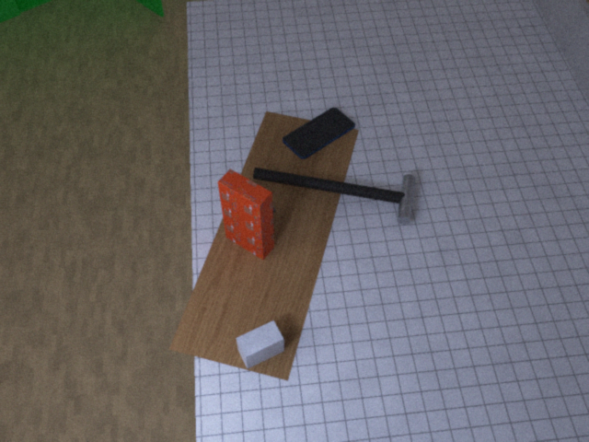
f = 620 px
does the hammer at pixel 348,189 sit further than 0.7m away from the lens
Format: JSON
Answer: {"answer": true}
Let me know the depth of the box at pixel 247,214. Answer in m. Format: JSON
Answer: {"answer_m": 1.09}
What's the camera's distance to the block at pixel 260,344 (m)? Format: JSON
Answer: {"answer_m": 1.03}
